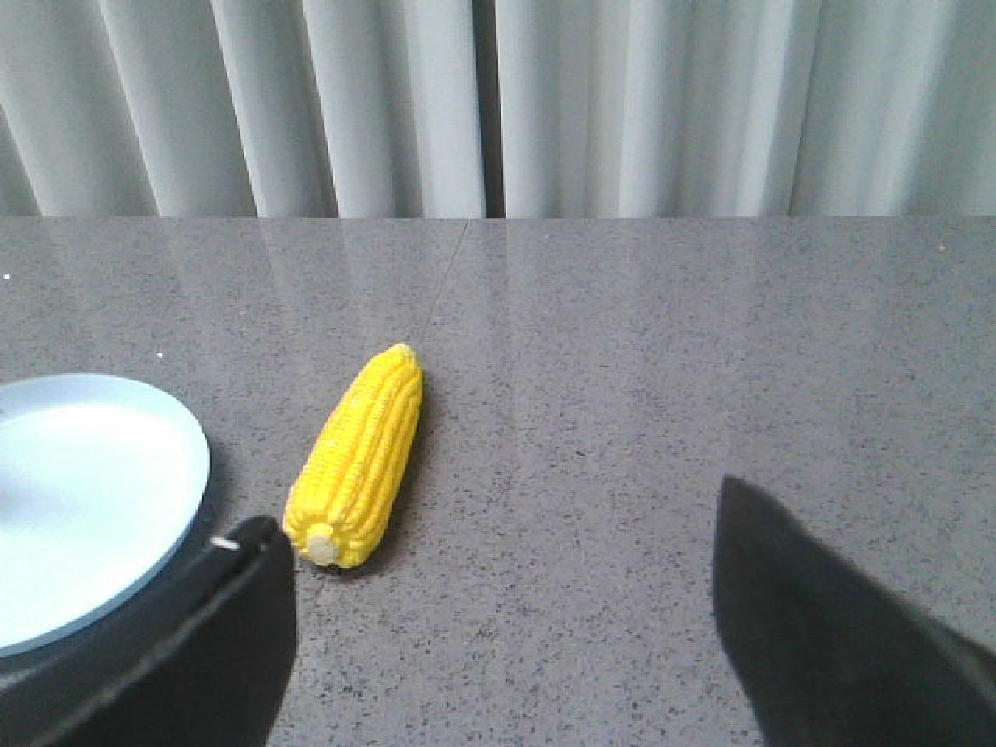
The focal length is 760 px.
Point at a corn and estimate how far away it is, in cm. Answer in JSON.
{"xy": [340, 498], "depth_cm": 36.2}
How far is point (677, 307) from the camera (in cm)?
59.2
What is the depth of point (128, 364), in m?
0.563
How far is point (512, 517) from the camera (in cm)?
40.9
